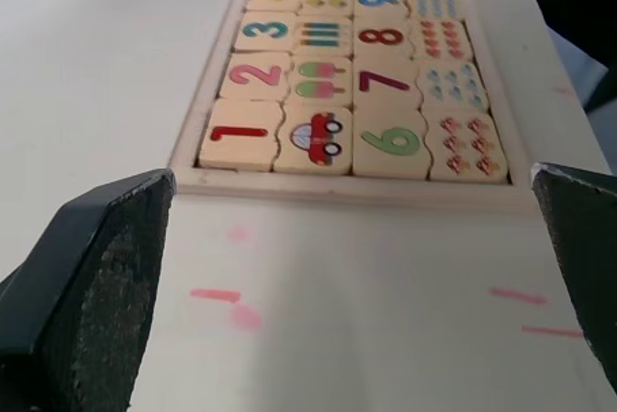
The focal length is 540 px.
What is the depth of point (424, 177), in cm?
19.4
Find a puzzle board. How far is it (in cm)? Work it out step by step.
Location: (351, 87)
Edges: (205, 68), (504, 88)
Size in pixels = sqrt((504 - 205)^2 + (88 - 68)^2) = 300 px
Real size: about 13.2 cm
Depth = focal length * real size / size in pixels = 540 * 13.2 / 300 = 23.8 cm
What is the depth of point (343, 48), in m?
0.251
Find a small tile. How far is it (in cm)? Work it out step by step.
Location: (314, 136)
Edges: (277, 138), (350, 141)
Size in pixels = sqrt((350 - 277)^2 + (141 - 138)^2) = 73 px
Real size: about 2.8 cm
Depth = focal length * real size / size in pixels = 540 * 2.8 / 73 = 20.7 cm
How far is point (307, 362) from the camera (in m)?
0.146
